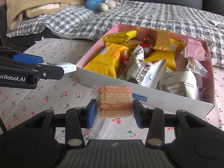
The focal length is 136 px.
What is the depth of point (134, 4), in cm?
67.1
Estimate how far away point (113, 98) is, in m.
0.139
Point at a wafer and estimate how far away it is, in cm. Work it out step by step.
Position in the image: (115, 101)
Endpoints: (97, 102), (132, 100)
Size in pixels = √((132 − 97)² + (102 − 100)²) = 35 px
Real size ≈ 3.6 cm
Distance from the camera = focal length × real size ÷ size in pixels = 136 × 3.6 ÷ 35 = 14.0 cm
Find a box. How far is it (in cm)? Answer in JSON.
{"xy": [161, 96], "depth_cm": 19.8}
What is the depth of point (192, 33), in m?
0.337
